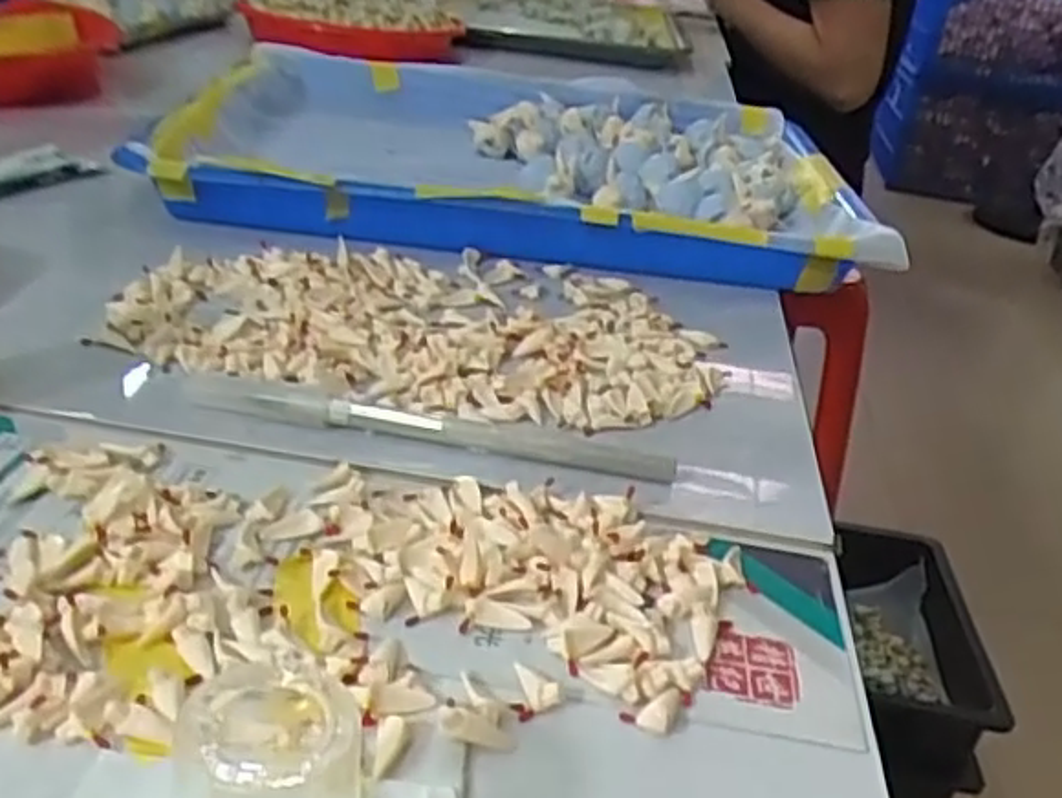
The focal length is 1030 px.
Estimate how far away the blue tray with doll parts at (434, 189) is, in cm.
52.1
